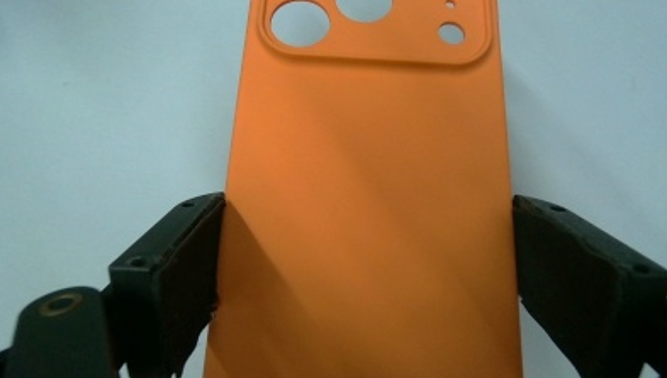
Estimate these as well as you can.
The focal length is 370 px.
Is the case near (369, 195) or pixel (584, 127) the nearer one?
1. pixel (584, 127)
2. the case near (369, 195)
2. the case near (369, 195)
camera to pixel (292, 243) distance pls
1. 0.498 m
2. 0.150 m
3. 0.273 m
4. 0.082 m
4. 0.082 m
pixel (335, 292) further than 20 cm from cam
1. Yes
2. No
2. No
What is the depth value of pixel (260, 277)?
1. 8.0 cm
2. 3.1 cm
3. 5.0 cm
1. 8.0 cm
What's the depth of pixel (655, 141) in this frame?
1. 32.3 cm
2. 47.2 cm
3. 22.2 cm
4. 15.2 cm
4. 15.2 cm
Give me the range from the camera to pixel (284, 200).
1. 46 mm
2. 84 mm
2. 84 mm
